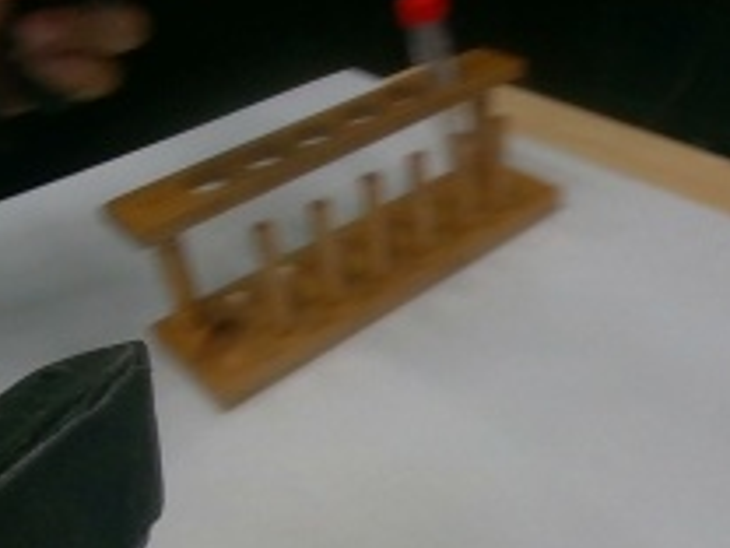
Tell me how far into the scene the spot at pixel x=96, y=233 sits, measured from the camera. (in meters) The depth is 0.503 meters.
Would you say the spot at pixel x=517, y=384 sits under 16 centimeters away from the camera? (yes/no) No.
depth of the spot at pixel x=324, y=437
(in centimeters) Around 33.5 centimeters.
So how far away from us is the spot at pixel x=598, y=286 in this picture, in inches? Close to 15.6 inches.
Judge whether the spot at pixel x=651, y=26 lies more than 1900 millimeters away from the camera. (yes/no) No.
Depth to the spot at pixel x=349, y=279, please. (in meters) It's roughly 0.402 meters from the lens.
